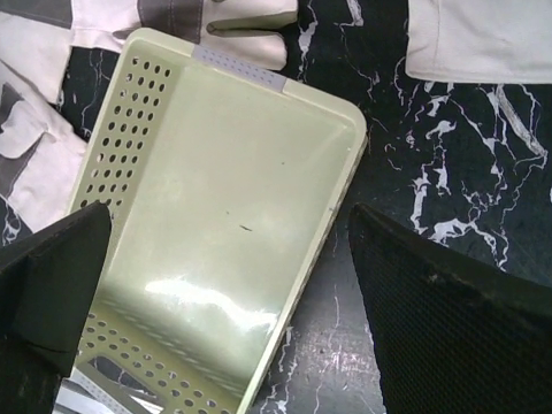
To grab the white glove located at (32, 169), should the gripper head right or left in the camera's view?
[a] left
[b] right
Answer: [a]
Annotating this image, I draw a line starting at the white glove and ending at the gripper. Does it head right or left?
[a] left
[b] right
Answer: [b]
